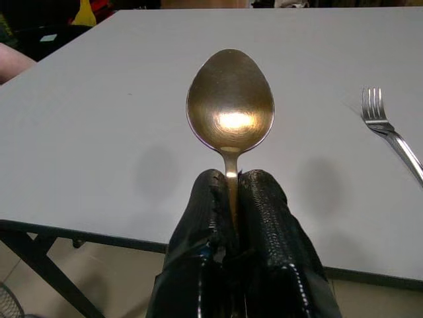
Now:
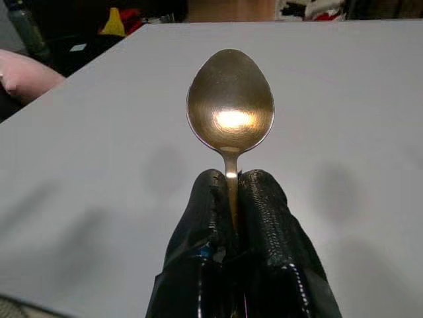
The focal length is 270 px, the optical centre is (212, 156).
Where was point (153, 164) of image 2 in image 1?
[138, 128]
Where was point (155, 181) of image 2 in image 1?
[141, 141]
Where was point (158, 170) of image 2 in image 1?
[143, 132]
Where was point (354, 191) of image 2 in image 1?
[308, 140]
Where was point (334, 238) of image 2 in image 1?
[291, 173]
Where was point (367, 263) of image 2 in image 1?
[316, 188]
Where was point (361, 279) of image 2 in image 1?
[311, 198]
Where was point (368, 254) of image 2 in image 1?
[317, 181]
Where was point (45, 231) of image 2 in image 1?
[44, 184]
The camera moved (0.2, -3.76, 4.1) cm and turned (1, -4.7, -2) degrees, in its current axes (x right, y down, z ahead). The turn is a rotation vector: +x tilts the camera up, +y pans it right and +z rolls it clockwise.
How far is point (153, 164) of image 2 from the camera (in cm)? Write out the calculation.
In image 1: (138, 128)
Lens distortion: small
Corrected for the turn = (138, 128) rotated by (-1, 4.7, 2) degrees = (162, 131)
Parallax in y = 131 − 164 = -33 px
Pixels from centre = 131 − 156 = -25 px
Depth = (focal length × move down − pixels from centre × move ahead) ÷ parallax = (270 × (-3.76) − (-25) × 4.1) ÷ (-33) = (-1015.2 − (-102.5)) ÷ (-33) = -912.7 ÷ (-33) = 27.7 cm
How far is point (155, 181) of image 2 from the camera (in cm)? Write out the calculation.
In image 1: (141, 141)
Lens distortion: small
Corrected for the turn = (141, 141) rotated by (-1, 4.7, 2) degrees = (165, 144)
Parallax in y = 144 − 181 = -37 px
Pixels from centre = 144 − 156 = -12 px
Depth = (focal length × move down − pixels from centre × move ahead) ÷ parallax = (270 × (-3.76) − (-12) × 4.1) ÷ (-37) = (-1015.2 − (-49.2)) ÷ (-37) = -966 ÷ (-37) = 26.1 cm
